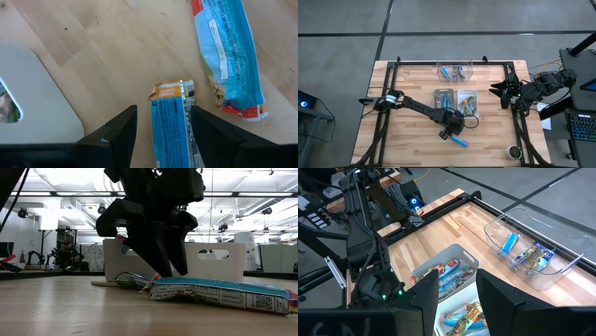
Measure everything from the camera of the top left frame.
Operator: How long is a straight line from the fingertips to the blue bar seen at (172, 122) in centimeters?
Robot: approximately 1.2 centimeters
